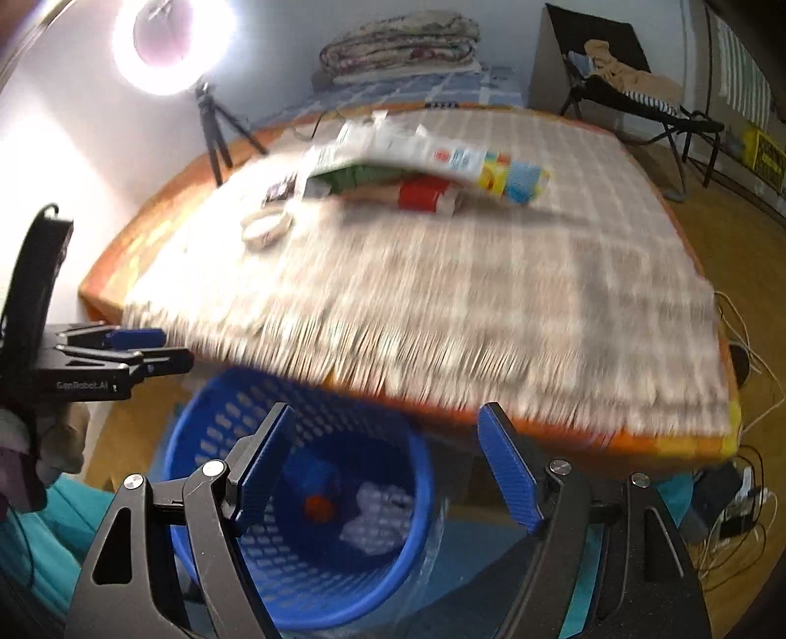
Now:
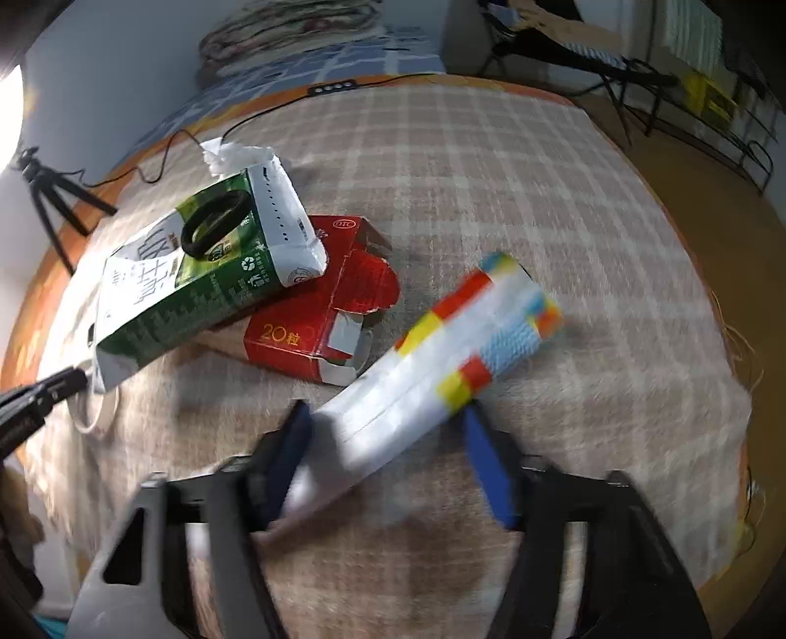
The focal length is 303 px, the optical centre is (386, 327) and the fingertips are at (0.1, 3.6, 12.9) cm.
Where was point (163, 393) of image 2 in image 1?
[331, 219]
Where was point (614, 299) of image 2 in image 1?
[597, 216]
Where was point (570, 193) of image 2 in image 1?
[582, 173]
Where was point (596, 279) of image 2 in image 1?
[586, 206]
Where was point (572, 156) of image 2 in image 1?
[593, 160]
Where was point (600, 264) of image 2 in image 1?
[592, 203]
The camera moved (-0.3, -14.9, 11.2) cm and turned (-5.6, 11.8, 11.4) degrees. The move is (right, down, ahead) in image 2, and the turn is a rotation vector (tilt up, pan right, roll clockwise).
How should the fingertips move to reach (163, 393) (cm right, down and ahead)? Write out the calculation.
Match in image 1: (331, 219)
Lens distortion: too large to triangulate
Depth by eye ≈ 13.5 cm
Right of the camera ≈ -12.7 cm
Down from the camera ≈ 3.8 cm
From the fingertips = (right, down, depth) - fingertips = (-12.7, 3.8, 13.5) - (0.1, 3.6, 12.9) = (-12.8, 0.2, 0.6) cm
Between the fingers? no
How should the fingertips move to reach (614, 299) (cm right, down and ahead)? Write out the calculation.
Match in image 1: (597, 216)
Lens distortion: too large to triangulate
Depth by eye ≈ 13.7 cm
Right of the camera ≈ 13.1 cm
Down from the camera ≈ -1.6 cm
From the fingertips = (right, down, depth) - fingertips = (13.1, -1.6, 13.7) - (0.1, 3.6, 12.9) = (13.0, -5.2, 0.8) cm
Between the fingers? no
